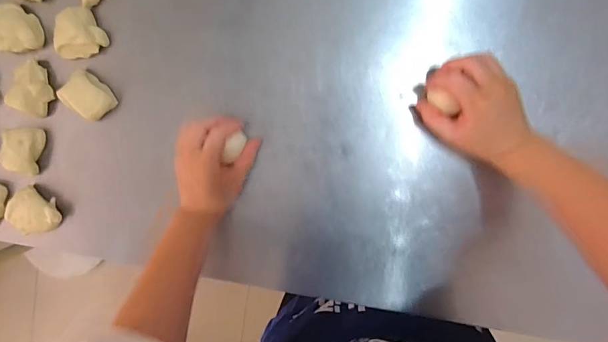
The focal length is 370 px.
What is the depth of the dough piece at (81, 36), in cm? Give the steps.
Opposite edges: (53, 39), (109, 39)
Physical span ≈ 7.6 cm
Apparent span = 109 − 53 = 56 px
Distance from the camera = focal length × physical span ÷ apparent span = 370 × 7.6 ÷ 56 = 50.2 cm
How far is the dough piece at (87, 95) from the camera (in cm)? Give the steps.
Opposite edges: (68, 79), (110, 112)
Physical span ≈ 7.3 cm
Apparent span = √((110 − 68)² + (112 − 79)²) = 53 px
Distance from the camera = focal length × physical span ÷ apparent span = 370 × 7.3 ÷ 53 = 51.0 cm
